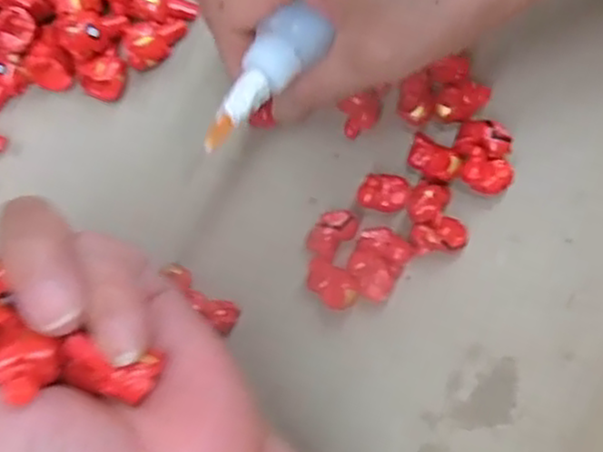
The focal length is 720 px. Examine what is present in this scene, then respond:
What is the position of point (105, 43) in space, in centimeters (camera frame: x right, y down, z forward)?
(-7.6, -7.1, 28.3)

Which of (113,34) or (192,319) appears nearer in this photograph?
(192,319)

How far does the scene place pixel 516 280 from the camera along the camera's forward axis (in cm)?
26.7

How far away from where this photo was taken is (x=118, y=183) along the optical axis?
286mm

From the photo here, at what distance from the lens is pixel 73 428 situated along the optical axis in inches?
7.08

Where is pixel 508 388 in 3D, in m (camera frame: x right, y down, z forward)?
(0.075, 0.059, 0.259)

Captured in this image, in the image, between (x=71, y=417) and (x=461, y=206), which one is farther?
(x=461, y=206)

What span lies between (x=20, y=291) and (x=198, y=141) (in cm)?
11.6

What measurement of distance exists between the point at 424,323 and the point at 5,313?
146mm

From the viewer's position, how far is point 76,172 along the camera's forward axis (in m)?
0.289

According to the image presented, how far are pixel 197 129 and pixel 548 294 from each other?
0.493ft

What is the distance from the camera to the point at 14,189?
0.290 m

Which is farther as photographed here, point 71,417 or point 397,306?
point 397,306

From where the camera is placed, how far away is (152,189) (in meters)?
0.285

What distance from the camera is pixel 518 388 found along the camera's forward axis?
0.258 metres

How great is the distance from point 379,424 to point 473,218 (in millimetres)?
85

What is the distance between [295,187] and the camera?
11.06 inches

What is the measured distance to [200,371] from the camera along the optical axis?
7.89 inches

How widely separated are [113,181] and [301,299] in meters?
0.089

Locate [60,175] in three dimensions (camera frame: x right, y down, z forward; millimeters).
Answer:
(-96, -20, 289)

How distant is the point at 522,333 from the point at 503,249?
0.032 meters

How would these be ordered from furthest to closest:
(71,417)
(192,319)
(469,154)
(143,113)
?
(143,113) → (469,154) → (192,319) → (71,417)

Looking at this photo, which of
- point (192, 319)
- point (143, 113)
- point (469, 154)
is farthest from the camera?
point (143, 113)
